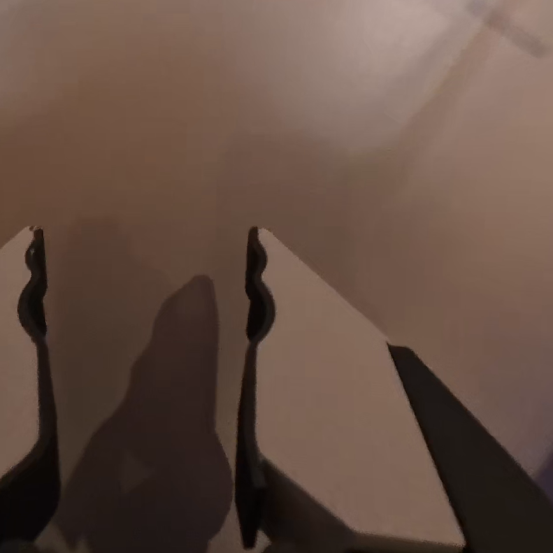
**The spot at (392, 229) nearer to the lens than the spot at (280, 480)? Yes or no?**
no

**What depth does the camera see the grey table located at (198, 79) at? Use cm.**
21.5

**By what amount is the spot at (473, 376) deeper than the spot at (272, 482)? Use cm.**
11.6

